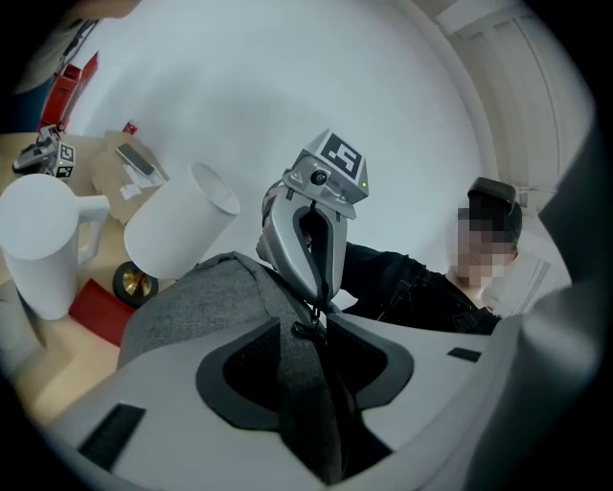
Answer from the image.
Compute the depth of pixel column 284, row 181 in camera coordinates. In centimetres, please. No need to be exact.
roughly 14 cm

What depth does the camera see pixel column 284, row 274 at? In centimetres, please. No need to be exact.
roughly 12 cm

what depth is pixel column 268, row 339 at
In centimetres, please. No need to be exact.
roughly 9 cm

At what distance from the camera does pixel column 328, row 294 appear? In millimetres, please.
roughly 109 mm

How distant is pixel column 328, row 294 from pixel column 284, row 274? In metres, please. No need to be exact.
roughly 0.04 m

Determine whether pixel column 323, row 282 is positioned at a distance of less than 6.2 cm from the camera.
no

